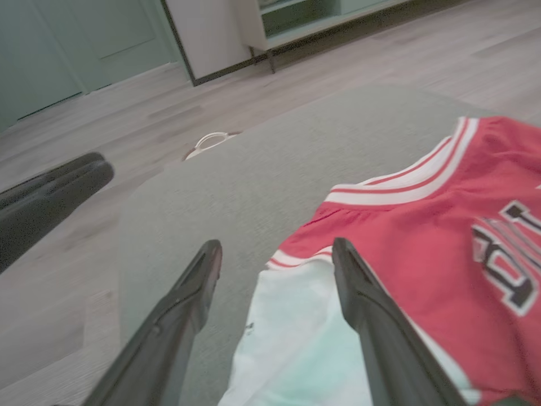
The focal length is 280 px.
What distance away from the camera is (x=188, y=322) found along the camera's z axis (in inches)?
2.86

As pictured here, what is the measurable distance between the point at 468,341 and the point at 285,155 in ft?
0.98

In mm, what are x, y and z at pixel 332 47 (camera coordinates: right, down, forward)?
(503, -1258, 2319)

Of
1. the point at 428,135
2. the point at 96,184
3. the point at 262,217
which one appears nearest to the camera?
the point at 96,184

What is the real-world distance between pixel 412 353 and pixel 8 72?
3.48 metres

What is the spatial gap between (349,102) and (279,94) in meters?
1.36

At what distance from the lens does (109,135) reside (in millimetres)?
1831

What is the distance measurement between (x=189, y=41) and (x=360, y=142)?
1955mm

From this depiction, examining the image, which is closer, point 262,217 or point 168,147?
point 262,217

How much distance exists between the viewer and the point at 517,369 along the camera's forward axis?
4.73 inches

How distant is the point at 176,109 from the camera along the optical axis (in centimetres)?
193.0

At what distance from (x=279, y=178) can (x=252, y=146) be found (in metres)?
0.12

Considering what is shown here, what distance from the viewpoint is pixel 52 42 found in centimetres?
246.2

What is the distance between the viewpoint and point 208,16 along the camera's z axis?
1892 millimetres

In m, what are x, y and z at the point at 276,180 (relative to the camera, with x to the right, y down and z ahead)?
(0.008, -0.027, 0.341)

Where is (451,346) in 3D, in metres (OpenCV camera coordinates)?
(0.096, 0.076, 0.139)

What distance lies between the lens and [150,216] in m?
0.37

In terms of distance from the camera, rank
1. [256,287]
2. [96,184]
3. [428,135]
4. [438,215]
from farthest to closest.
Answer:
[428,135]
[256,287]
[438,215]
[96,184]

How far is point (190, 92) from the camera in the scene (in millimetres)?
2160

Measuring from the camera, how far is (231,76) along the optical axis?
2.35m

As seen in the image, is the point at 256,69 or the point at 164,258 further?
the point at 256,69

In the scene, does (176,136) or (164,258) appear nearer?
(164,258)

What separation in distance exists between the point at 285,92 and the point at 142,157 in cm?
92.7
